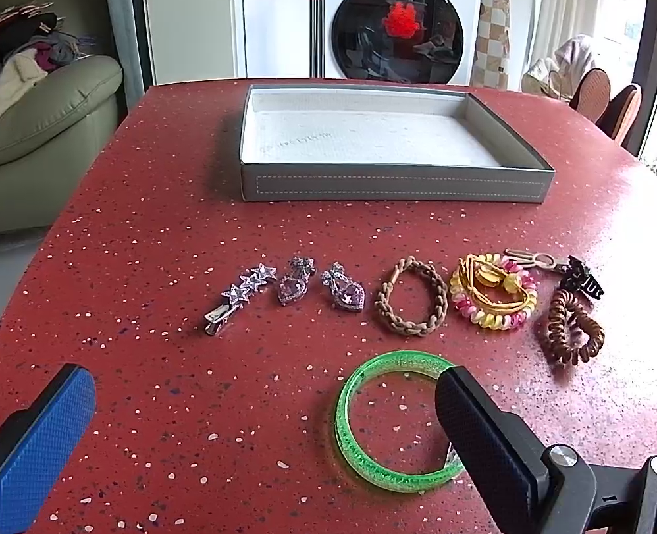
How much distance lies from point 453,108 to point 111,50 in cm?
115.8

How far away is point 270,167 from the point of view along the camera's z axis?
30.2cm

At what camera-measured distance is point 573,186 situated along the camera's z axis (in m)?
0.40

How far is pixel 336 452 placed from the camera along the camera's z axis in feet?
0.58

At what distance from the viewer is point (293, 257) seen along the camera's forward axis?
279 mm

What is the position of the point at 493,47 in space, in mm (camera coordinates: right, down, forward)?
(691, -847, 1355)

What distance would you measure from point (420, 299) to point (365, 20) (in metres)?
1.31

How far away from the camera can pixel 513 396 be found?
20.5 cm

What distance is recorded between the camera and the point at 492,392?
0.21 m

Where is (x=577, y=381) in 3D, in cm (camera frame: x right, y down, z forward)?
(15.7, 7.1, 21.2)

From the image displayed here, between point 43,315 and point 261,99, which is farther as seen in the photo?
point 261,99

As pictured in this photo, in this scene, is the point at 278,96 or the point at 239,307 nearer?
the point at 239,307

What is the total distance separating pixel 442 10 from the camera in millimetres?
1206

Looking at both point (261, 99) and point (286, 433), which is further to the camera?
point (261, 99)

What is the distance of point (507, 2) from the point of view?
4.049 feet

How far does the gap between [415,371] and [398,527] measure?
0.09 metres

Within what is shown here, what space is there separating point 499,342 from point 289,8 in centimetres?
139.0
